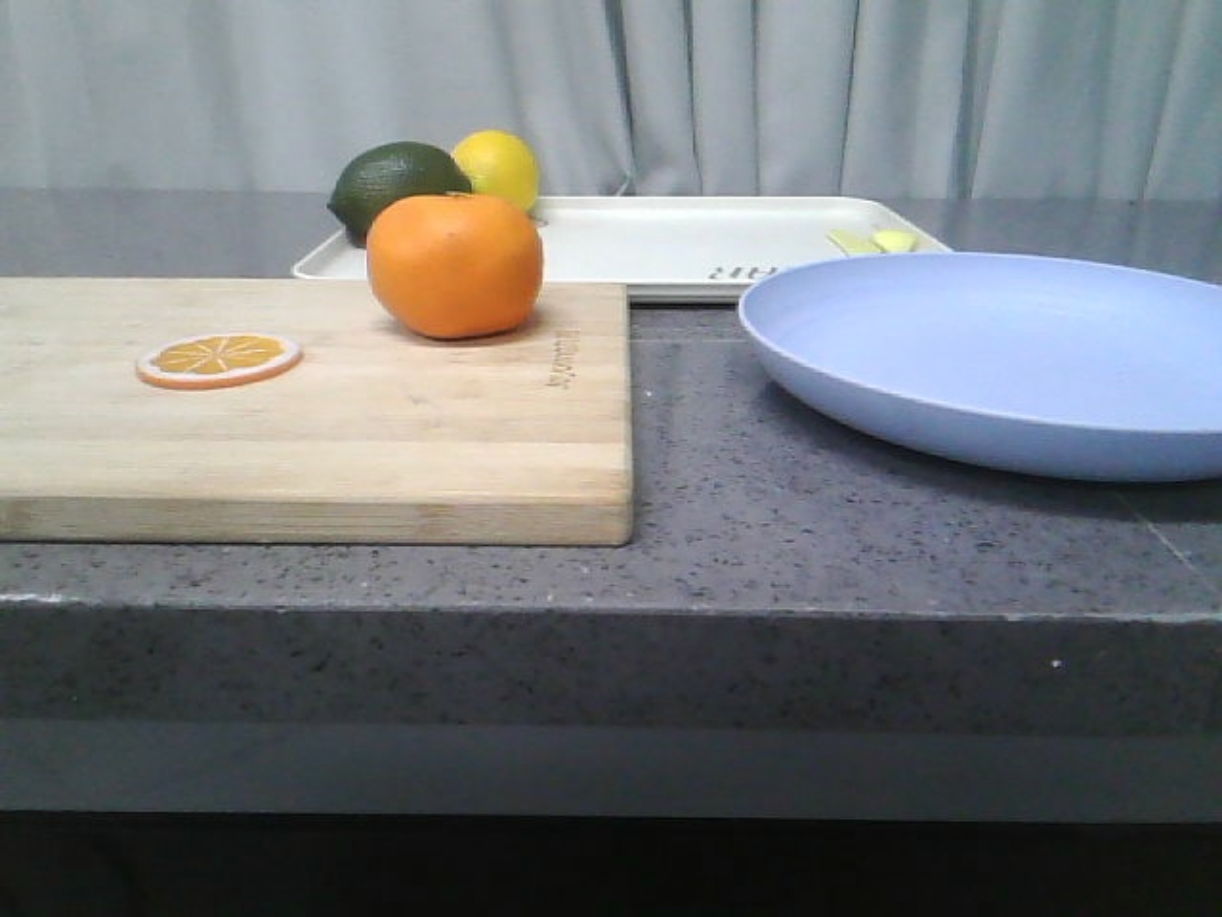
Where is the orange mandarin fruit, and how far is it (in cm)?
(438, 264), 36.7 cm
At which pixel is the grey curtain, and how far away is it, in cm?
(606, 98), 79.4 cm
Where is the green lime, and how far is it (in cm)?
(380, 174), 58.8 cm
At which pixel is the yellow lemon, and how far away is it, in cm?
(495, 163), 64.4 cm
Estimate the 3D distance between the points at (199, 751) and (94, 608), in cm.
6.5
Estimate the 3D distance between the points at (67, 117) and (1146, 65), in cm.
94.4
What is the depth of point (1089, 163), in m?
0.837
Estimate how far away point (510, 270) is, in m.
0.376
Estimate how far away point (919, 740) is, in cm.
28.6
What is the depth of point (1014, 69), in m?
0.783
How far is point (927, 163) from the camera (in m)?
0.834
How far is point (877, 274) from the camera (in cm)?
46.7
